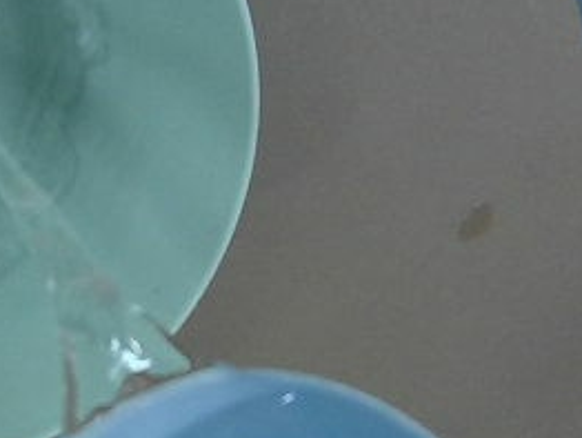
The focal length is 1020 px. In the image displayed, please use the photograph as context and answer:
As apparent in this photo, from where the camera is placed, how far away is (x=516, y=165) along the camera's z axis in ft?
0.99

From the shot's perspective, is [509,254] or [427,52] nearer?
[427,52]

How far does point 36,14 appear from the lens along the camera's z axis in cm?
20.0

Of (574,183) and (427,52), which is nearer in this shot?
(427,52)

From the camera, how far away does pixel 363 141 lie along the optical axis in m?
0.27

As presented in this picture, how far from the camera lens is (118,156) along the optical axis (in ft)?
0.69

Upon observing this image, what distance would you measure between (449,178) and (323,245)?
0.04 metres

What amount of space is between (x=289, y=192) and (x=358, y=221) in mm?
25

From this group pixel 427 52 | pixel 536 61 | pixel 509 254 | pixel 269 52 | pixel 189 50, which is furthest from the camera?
pixel 509 254

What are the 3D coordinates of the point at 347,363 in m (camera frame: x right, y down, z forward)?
(0.016, 0.040, 0.291)

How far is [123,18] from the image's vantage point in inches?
7.72

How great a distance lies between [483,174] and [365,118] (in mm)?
48

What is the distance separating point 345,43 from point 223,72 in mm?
72

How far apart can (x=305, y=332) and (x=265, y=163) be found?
2.06 inches

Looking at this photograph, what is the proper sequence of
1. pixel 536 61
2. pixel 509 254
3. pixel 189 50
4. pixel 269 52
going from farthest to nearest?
pixel 509 254 → pixel 536 61 → pixel 269 52 → pixel 189 50

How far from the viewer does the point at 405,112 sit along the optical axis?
0.27 meters

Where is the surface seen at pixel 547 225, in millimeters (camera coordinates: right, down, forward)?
(76, 2, 319)

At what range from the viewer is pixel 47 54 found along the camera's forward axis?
0.20 metres

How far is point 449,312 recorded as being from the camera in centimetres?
30.8

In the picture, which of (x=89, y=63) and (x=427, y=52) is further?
(x=427, y=52)

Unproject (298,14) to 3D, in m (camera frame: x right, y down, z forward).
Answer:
(0.002, -0.048, 0.244)

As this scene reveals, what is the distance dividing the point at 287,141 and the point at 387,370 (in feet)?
0.28

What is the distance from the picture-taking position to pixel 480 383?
32.7 centimetres
